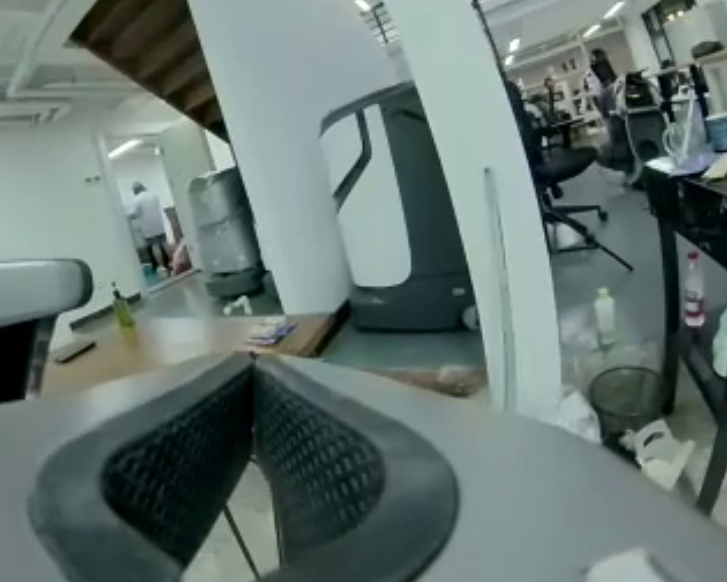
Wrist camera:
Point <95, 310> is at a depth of 3.03 m.
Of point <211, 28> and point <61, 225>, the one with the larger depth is point <61, 225>.
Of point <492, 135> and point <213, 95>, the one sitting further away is point <213, 95>.
